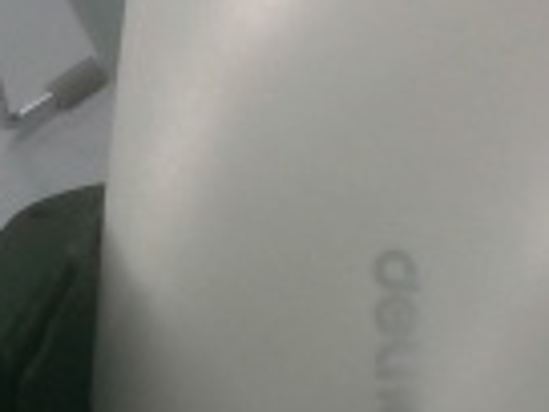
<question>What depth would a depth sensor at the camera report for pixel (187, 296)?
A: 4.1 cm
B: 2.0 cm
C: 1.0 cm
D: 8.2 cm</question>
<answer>D</answer>
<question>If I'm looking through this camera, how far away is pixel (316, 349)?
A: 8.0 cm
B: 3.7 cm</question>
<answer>A</answer>
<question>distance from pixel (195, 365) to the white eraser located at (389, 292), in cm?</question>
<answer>1.9 cm</answer>
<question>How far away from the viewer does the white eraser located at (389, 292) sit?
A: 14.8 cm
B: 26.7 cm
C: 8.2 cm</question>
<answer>C</answer>
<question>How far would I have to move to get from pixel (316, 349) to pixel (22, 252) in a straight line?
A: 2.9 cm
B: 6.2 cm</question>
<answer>A</answer>
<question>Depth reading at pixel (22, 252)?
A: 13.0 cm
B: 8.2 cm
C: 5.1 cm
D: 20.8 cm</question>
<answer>B</answer>
